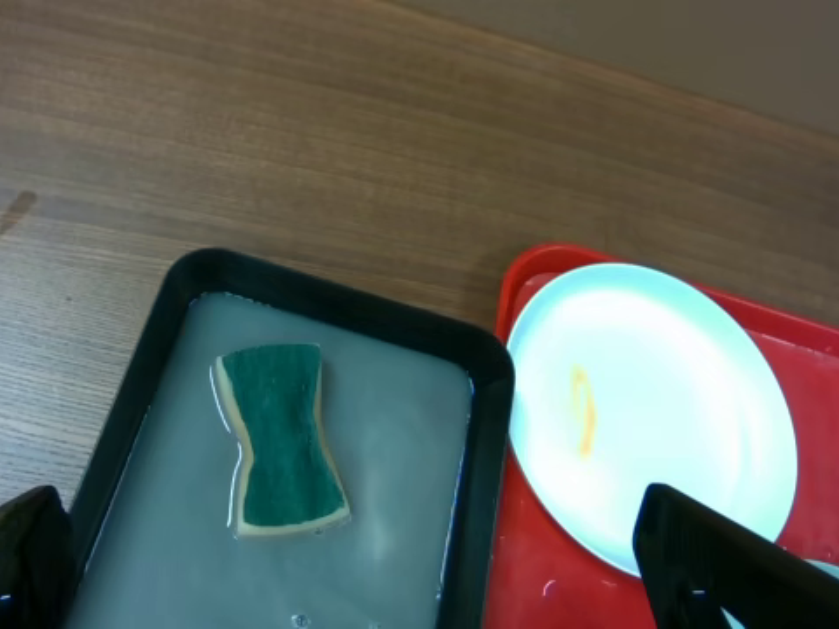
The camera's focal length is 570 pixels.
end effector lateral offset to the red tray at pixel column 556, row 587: 10.8 centimeters right.
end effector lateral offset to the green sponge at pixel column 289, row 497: 3.0 centimeters left.
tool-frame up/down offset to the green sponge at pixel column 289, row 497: 12.0 centimeters down.
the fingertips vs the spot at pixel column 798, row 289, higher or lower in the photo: Lower.
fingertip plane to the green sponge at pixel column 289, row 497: 13.0 centimeters.
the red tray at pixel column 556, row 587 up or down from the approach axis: Down.
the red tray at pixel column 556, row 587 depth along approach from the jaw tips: 13.5 centimeters.
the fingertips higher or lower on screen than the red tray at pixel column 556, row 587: Higher.
